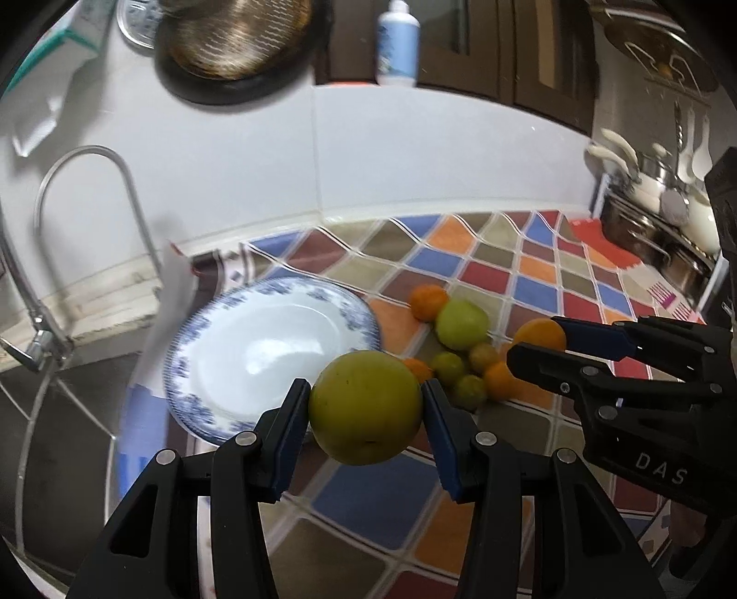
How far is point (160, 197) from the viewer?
0.956 ft

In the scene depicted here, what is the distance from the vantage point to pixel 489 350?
0.754ft

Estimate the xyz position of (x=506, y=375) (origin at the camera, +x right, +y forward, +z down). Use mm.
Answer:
(115, 206, 51)

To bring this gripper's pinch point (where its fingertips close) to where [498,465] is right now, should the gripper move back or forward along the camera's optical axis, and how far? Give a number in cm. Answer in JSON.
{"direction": "back", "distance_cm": 6.8}

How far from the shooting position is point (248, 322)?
294mm

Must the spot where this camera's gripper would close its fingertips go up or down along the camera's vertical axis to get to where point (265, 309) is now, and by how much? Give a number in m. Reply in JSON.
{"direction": "up", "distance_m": 0.038}

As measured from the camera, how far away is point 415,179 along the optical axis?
0.405 metres

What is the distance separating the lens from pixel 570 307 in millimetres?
312

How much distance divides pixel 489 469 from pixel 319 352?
21.3 centimetres

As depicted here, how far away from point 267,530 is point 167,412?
15.0 cm

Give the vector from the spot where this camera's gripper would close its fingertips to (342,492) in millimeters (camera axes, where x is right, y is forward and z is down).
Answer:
(-15, 34, 87)

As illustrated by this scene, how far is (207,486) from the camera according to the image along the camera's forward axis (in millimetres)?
63

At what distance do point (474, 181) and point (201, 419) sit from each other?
0.515 meters

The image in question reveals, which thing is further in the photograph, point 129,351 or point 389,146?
point 389,146

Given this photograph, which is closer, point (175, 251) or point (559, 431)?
point (559, 431)

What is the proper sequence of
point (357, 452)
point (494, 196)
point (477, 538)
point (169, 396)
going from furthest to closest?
point (494, 196)
point (169, 396)
point (357, 452)
point (477, 538)

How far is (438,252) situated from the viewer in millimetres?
417

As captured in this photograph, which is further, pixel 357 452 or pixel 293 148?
pixel 293 148

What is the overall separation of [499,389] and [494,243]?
321mm

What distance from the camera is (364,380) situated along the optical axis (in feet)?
0.334

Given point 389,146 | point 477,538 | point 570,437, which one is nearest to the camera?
point 477,538

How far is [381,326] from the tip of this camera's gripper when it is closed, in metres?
0.163

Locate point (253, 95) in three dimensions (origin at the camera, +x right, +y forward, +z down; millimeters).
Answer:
(-136, 250, -265)

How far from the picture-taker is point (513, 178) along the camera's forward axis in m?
0.449

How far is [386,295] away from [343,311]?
0.063 metres

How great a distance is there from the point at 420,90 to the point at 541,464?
0.443 metres

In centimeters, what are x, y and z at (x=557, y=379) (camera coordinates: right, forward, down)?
(8.7, 10.3, 3.0)
